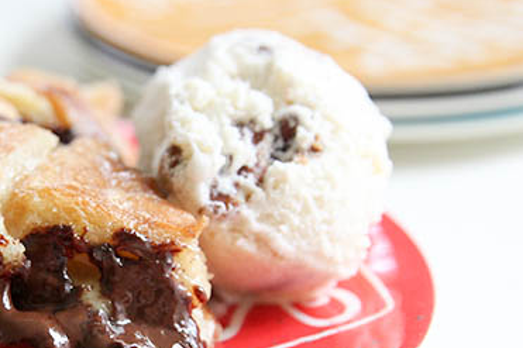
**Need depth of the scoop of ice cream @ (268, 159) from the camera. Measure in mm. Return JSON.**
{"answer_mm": 323}

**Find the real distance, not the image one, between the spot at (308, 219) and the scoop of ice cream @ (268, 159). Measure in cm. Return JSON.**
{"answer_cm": 1.5}

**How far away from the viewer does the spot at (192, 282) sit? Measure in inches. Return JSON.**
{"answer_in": 11.7}

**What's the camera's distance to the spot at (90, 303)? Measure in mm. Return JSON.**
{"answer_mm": 296}

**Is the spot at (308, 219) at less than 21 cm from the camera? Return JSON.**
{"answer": false}

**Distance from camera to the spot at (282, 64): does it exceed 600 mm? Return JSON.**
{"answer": false}

